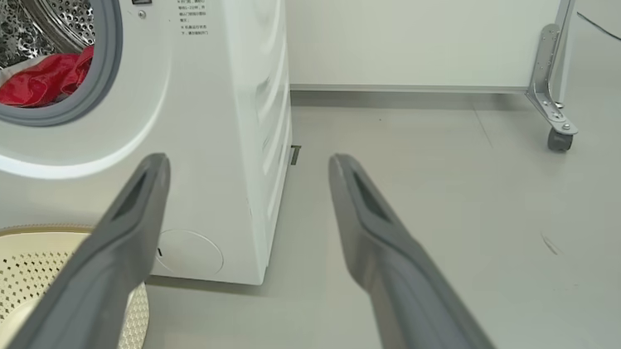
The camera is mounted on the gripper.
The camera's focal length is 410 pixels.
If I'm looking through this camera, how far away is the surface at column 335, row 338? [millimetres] 612
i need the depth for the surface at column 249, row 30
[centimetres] 51.2
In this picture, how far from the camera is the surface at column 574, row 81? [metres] 1.302
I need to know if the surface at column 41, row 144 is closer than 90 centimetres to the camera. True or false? true
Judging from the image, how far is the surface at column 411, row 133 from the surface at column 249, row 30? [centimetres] 65.5
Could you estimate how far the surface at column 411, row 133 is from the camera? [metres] 1.078
